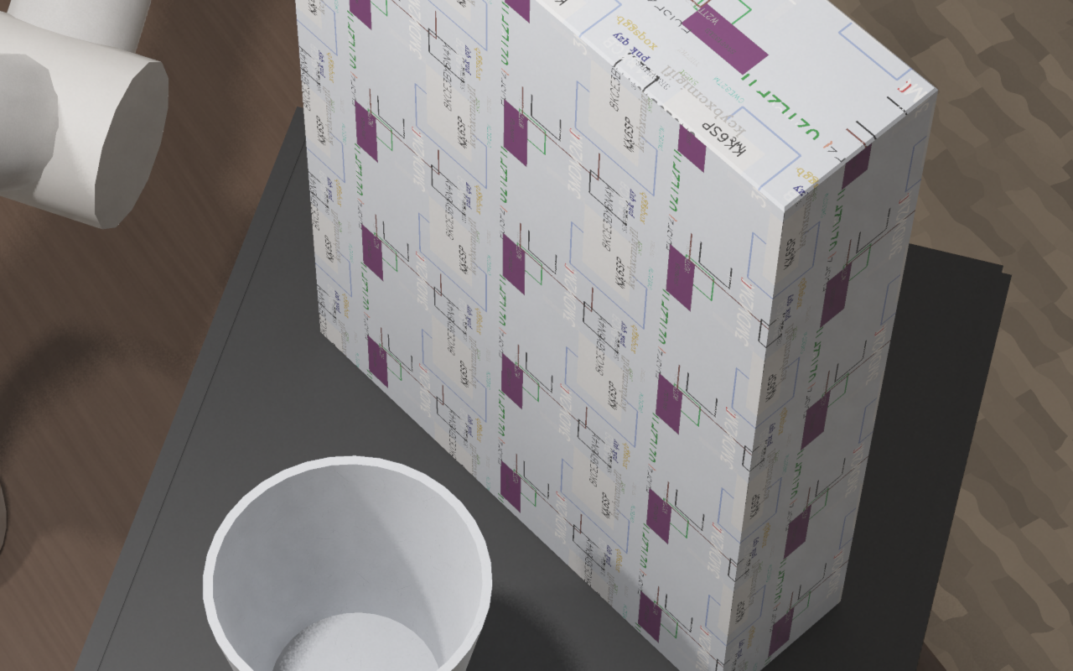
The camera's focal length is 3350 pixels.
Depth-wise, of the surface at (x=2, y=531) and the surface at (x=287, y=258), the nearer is the surface at (x=287, y=258).
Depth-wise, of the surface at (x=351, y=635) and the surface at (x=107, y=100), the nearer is the surface at (x=351, y=635).
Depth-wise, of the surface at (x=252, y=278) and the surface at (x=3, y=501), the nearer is the surface at (x=252, y=278).
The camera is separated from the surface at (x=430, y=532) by 1072 mm.
